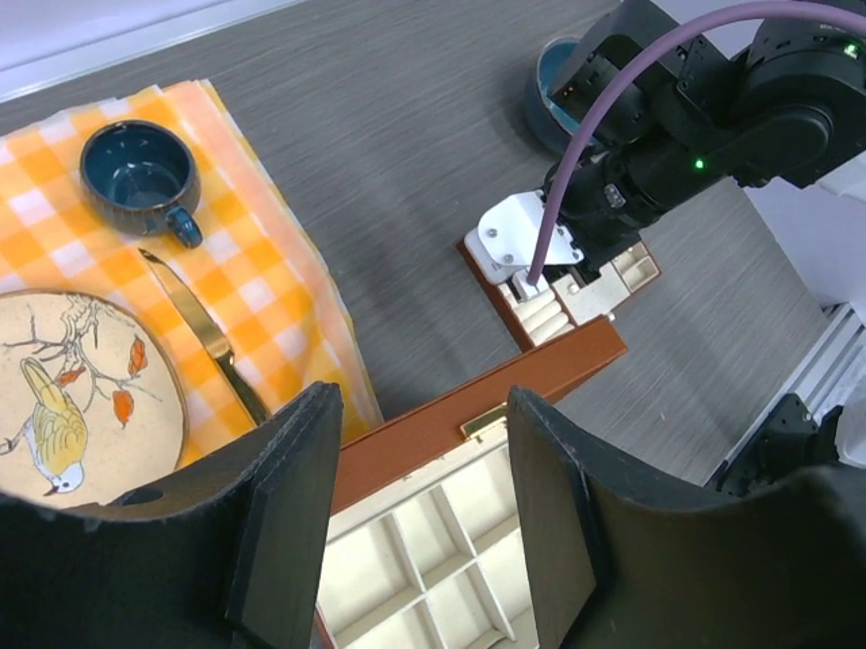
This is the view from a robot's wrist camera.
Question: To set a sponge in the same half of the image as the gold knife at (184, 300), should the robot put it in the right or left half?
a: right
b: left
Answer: b

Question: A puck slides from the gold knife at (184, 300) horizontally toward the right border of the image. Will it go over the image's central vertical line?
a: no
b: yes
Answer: b

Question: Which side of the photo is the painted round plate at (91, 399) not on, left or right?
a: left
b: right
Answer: b

